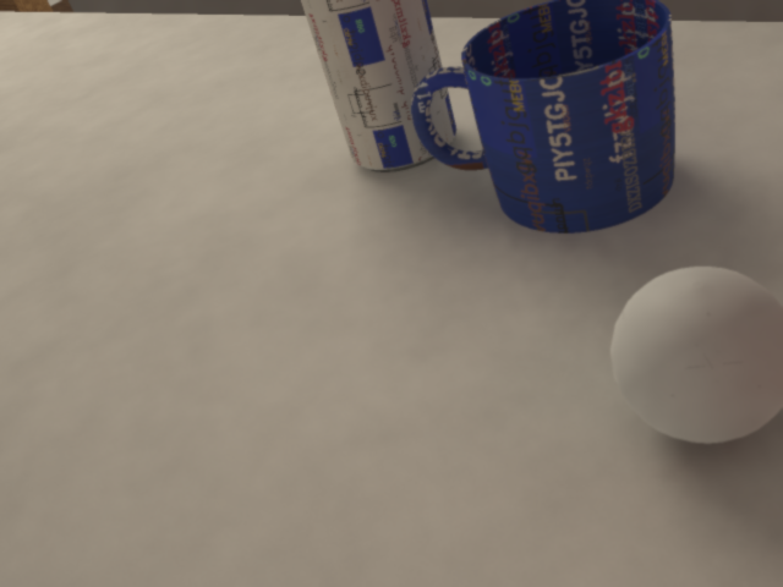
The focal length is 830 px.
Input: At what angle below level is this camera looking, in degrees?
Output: 35°
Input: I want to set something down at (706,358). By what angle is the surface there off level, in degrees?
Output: 50°
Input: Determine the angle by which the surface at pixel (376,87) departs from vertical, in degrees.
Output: 0°
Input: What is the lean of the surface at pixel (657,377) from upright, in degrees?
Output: 26°
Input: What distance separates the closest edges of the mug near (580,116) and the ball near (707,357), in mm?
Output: 94mm
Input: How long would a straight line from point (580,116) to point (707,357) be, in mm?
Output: 143mm
